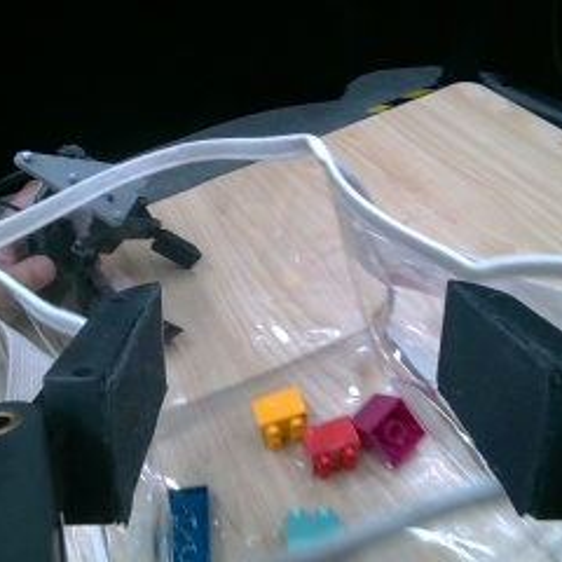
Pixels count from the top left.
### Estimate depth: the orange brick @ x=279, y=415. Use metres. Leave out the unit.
0.316

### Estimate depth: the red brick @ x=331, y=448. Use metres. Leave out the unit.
0.300

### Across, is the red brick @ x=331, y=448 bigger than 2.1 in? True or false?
false

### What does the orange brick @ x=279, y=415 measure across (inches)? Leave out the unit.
1.2

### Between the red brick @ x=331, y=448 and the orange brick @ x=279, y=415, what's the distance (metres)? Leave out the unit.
0.037

